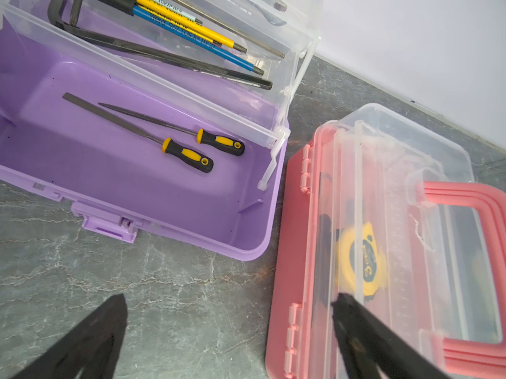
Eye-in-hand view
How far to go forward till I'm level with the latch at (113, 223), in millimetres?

67

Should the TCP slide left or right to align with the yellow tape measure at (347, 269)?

right

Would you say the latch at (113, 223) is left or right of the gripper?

left

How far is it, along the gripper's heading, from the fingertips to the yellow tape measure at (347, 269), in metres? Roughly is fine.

0.06

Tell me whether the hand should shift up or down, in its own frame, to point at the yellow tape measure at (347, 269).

down

